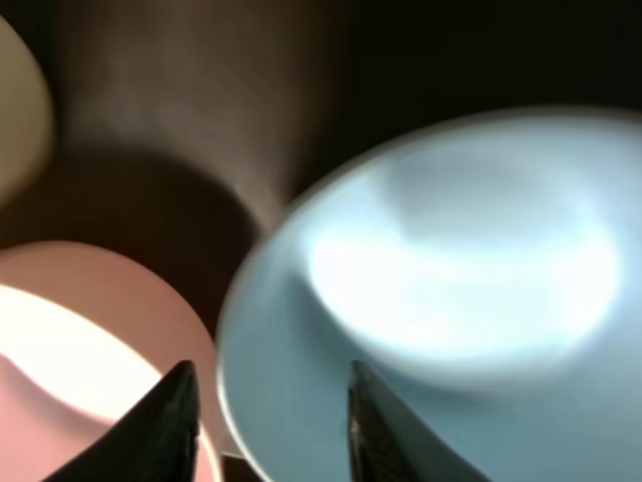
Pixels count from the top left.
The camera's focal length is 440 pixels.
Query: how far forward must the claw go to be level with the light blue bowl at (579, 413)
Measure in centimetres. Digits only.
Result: 2.3
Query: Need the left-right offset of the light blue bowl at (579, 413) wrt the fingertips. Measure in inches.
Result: 3.6 right
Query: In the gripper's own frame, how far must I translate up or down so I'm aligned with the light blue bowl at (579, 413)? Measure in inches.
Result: 1.1 down
